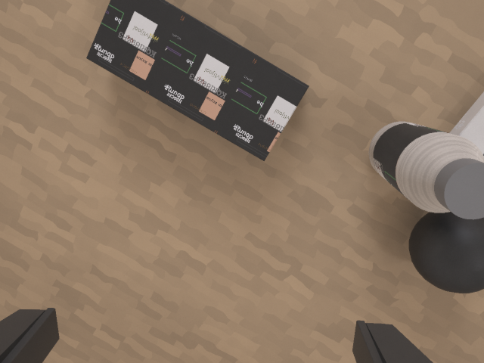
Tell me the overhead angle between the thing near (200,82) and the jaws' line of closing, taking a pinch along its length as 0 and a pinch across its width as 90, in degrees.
28°.
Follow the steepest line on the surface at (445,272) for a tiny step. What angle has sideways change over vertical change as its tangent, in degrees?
54°.
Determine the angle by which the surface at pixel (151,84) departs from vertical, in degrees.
90°.
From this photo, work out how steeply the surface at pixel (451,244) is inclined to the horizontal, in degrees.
39°.
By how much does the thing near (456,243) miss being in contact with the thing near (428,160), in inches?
0.9 inches.
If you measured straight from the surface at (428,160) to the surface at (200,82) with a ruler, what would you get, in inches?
6.2 inches.
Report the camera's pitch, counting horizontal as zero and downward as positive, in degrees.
75°.
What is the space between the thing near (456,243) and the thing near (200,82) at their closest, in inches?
5.2 inches.
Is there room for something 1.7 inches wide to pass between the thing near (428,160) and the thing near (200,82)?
Yes.
